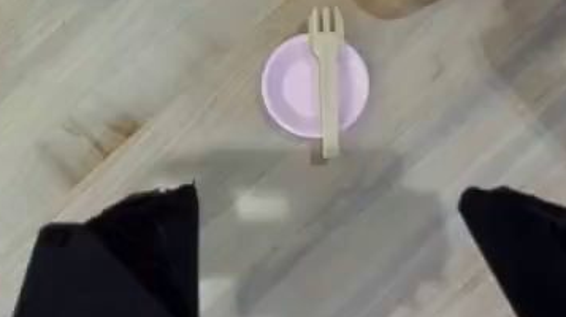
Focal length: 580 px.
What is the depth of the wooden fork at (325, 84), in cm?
44.3
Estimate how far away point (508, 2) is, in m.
0.437
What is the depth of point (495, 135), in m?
0.430
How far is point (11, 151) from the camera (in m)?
0.456
